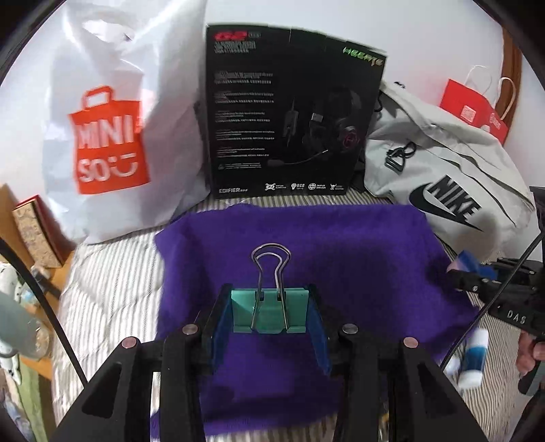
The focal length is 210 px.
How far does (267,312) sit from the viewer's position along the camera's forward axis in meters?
0.105

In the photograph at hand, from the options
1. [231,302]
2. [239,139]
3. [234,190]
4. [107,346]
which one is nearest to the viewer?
[231,302]

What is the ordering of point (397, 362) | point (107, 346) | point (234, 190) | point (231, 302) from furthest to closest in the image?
point (234, 190) → point (107, 346) → point (231, 302) → point (397, 362)

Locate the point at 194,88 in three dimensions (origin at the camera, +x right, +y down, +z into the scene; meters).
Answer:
(-0.072, -0.143, 0.156)

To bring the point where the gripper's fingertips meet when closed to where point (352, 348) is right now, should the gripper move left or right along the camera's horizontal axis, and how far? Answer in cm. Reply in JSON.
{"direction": "right", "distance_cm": 2.9}

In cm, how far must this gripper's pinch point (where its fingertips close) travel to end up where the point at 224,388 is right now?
9.5

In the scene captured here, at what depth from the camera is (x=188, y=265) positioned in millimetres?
183

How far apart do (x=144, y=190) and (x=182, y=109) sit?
0.290 ft

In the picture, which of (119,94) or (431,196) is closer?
(119,94)

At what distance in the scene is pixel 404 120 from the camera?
198 mm

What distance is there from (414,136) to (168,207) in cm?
34.7

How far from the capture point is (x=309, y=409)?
0.125 m

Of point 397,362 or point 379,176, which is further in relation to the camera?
point 379,176

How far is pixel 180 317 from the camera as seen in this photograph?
0.469ft

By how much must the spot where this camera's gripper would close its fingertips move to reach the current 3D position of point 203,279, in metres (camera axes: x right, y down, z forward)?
(-0.063, 0.007, 0.060)

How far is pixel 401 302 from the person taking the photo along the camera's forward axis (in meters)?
0.194

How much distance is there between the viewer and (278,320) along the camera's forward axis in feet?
0.345

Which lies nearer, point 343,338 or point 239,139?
point 343,338

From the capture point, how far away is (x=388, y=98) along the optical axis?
206 millimetres

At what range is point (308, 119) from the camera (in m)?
0.217

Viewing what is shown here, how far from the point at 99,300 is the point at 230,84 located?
0.908ft

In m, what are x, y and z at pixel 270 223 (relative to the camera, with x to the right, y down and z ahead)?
(0.001, -0.013, 0.234)

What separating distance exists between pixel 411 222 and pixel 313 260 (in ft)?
0.557

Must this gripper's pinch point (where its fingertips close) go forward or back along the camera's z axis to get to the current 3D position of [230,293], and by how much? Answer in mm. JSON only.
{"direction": "back", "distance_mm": 26}

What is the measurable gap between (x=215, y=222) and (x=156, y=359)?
170 mm

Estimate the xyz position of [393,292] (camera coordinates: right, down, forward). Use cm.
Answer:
(14.1, 6.5, 20.3)

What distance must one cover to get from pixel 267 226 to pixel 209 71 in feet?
0.606
